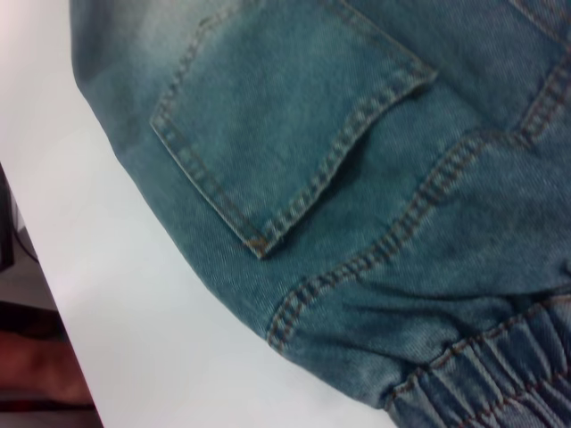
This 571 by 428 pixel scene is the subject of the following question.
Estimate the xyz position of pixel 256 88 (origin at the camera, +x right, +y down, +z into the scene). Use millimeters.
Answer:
(-18, -65, 278)

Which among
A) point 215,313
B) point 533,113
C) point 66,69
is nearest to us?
point 533,113

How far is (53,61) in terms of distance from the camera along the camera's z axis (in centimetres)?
36.6

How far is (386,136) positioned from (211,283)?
108 millimetres

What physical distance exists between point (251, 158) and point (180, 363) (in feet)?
0.348

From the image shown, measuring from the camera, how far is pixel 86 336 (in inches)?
11.47

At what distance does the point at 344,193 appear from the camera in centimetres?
24.5

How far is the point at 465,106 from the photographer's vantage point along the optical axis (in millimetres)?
224

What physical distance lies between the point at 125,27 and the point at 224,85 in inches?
3.81

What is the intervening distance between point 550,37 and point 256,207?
0.145 metres

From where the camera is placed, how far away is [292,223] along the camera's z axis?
250 mm

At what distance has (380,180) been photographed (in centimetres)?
23.6

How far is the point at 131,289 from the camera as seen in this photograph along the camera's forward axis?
287 mm

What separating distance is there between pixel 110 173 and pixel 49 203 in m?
0.047

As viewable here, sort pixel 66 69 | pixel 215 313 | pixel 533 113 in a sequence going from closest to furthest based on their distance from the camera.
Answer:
pixel 533 113
pixel 215 313
pixel 66 69

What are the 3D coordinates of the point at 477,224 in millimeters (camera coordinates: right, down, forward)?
(74, 3, 215)

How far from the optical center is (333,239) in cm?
24.3

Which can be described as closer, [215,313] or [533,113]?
[533,113]

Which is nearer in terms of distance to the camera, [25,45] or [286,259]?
[286,259]

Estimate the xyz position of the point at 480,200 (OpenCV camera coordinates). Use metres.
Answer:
(0.074, -0.006, 0.214)

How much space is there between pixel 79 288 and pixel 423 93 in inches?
8.24

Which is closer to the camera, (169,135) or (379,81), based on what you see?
(379,81)

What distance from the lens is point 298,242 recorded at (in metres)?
0.249
